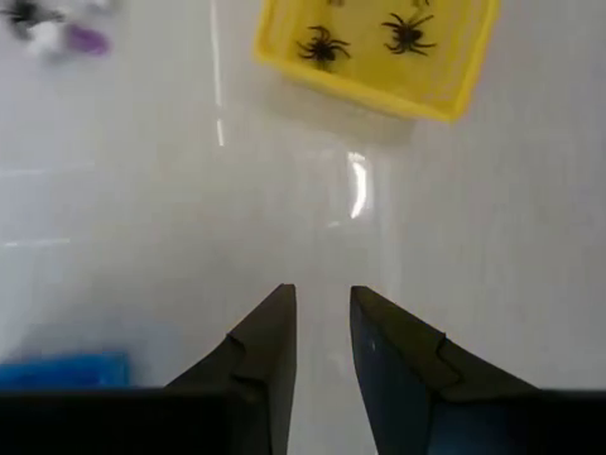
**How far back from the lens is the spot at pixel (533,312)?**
27.4 cm

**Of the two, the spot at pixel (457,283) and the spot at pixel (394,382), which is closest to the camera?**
The spot at pixel (394,382)

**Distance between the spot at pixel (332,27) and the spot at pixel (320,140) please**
7.1 cm

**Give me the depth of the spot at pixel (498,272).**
27.2 cm

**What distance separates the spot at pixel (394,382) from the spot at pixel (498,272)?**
22.9 cm

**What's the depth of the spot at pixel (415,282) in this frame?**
26.8 cm

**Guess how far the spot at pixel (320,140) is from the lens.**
26.3 cm

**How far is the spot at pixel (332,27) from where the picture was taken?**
25.8 cm

